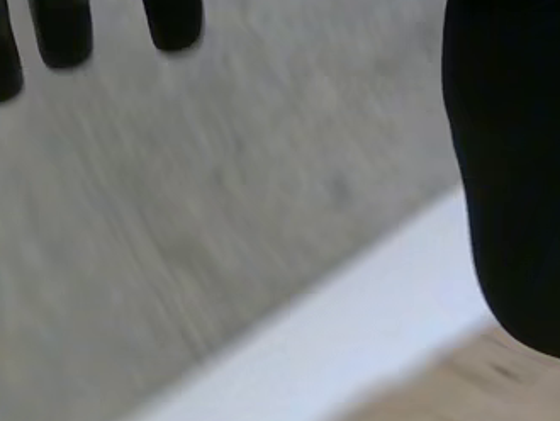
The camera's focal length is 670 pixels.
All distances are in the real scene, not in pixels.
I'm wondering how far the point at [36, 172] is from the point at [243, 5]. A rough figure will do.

26 cm

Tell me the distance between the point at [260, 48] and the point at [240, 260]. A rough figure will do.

21 cm

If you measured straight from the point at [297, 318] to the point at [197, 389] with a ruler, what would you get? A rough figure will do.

12 cm

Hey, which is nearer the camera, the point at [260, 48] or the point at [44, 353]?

the point at [44, 353]

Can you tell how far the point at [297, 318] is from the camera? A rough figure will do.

64 cm

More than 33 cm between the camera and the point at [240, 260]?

yes

